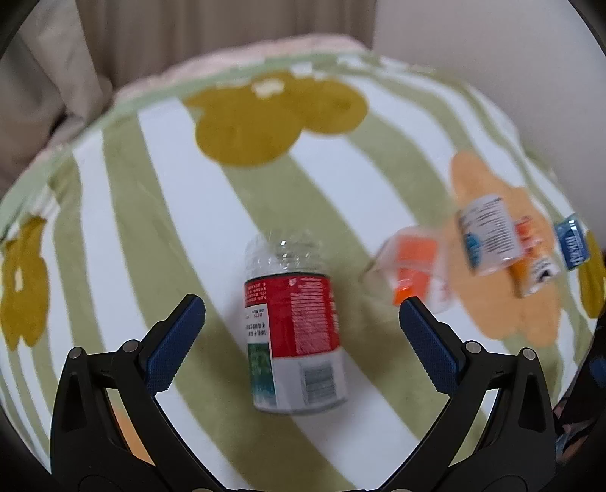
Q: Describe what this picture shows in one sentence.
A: A robot gripper with two dark jaws is held over a bed with a striped, flower-patterned cover, where a red and white labelled container and several smaller items are lying.
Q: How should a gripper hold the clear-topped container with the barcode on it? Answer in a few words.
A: Gently around its sides, without crushing it
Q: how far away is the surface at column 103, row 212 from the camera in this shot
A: 21.9 cm, roughly.
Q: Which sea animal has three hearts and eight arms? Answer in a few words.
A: An octopus
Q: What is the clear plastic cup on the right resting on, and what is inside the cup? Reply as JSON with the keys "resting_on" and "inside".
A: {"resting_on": "striped bed cover", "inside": "something orange"}
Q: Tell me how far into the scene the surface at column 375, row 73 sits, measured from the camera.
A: The depth is 31.1 cm.
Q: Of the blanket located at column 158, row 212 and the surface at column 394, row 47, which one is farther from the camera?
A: The farther one is the surface at column 394, row 47.
